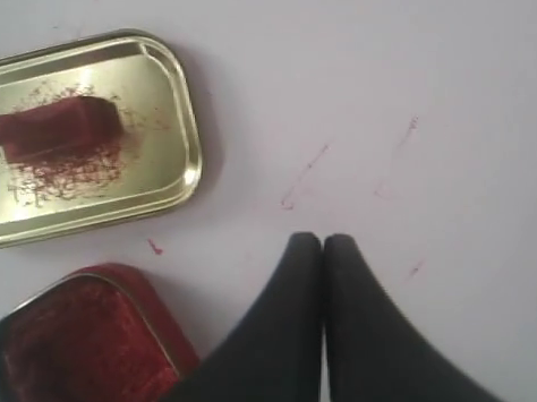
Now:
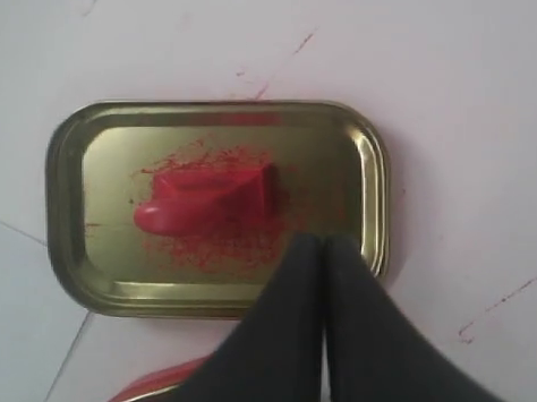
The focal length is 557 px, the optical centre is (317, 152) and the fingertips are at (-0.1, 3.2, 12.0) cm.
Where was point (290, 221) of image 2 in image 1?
[125, 142]
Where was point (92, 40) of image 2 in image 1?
out of view
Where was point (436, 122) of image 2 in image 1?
[223, 33]
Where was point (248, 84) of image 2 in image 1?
[64, 33]
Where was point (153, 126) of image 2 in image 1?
out of view
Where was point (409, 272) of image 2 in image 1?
[229, 166]
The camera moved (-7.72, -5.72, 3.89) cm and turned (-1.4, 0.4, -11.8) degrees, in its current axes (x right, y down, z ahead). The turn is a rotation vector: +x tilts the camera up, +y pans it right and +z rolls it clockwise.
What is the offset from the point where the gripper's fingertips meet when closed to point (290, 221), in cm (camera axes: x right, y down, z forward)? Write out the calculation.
In image 1: (125, 142)
Lens distortion: small
With the camera's turn undone = (125, 142) rotated by (1.4, -0.4, 11.8) degrees = (128, 89)
Shift in x = 128 - 290 = -162 px
Pixels from centre = 128 - 317 = -189 px
Depth = (focal length * move right - pixels from centre * move ahead) / shift = (557 * (-7.72) - (-189) * 3.89) / (-162) = (-4300.04 - (-735.21)) / (-162) = -3564.83 / (-162) = 22.0 cm
Right of the camera = (x - centre x) * depth / focal length = (290 - 317) * 22.0 / 557 = -1.1 cm
Down from the camera = (y - centre y) * depth / focal length = (221 - 152) * 22.0 / 557 = 2.7 cm
From the fingertips = (right, down, depth) - fingertips = (-1.1, 2.7, 22.0) - (-0.1, 3.2, 12.0) = (-1.0, -0.5, 10.0) cm
Would the fingertips close on that exact spot? no
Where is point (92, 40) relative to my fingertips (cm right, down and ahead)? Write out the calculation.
In image 1: out of view, so can't triangulate
Depth by eye ~ 23.2 cm
Right of the camera = (x - centre x) * depth / focal length = (92 - 317) * 23.2 / 557 = -9.4 cm
Down from the camera = (y - centre y) * depth / focal length = (40 - 152) * 23.2 / 557 = -4.7 cm
From the fingertips = (right, down, depth) - fingertips = (-9.4, -4.7, 23.2) - (-0.1, 3.2, 12.0) = (-9.3, -7.9, 11.2) cm
Would the fingertips close on that exact spot? no
